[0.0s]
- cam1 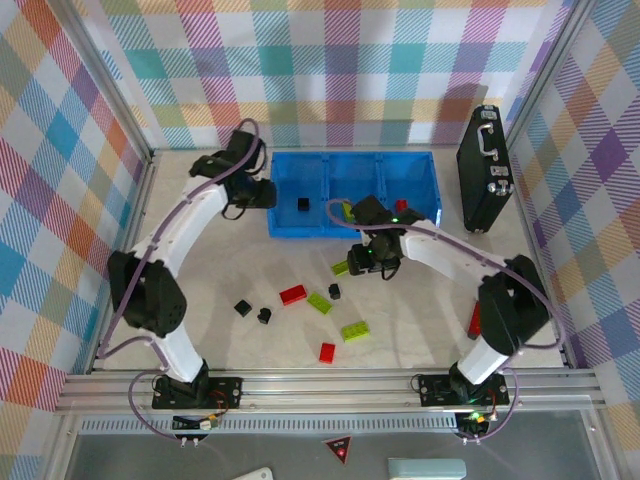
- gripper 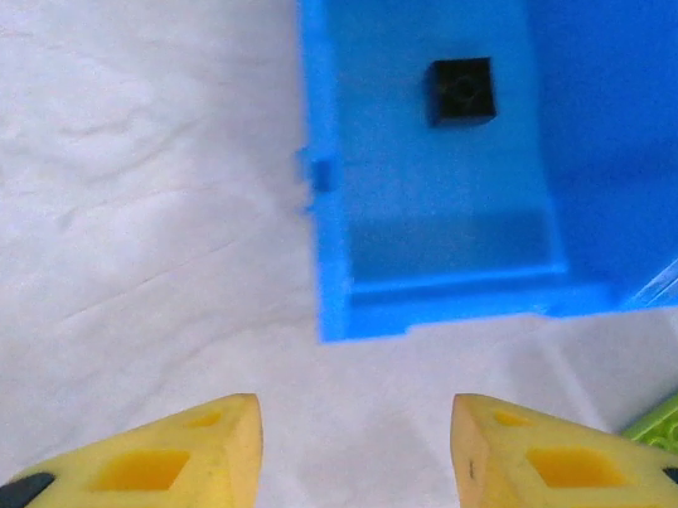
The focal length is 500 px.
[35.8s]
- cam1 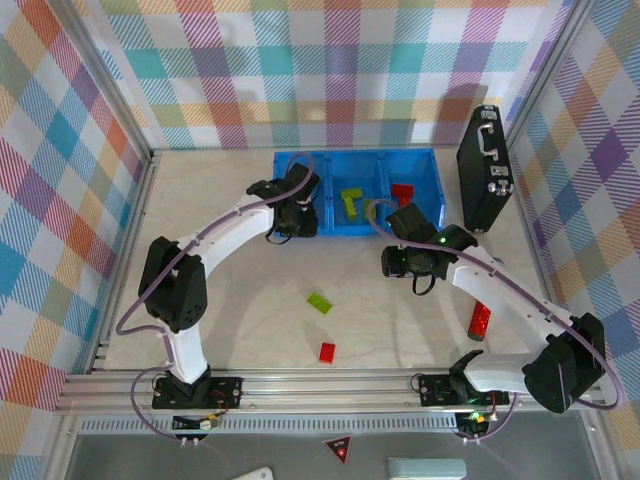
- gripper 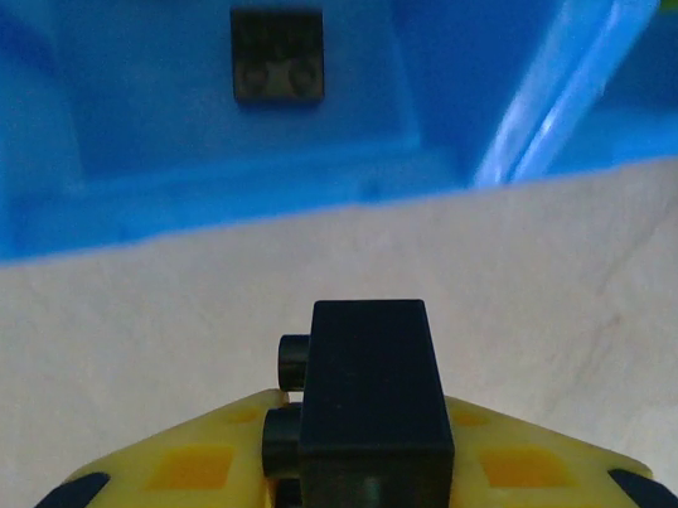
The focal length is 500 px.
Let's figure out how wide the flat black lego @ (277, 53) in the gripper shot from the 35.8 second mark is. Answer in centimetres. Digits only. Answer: 3
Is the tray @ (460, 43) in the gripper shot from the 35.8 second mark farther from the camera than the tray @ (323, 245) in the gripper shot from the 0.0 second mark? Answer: No
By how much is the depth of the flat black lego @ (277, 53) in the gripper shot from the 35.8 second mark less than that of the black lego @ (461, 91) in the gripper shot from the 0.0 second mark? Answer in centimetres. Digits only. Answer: 9
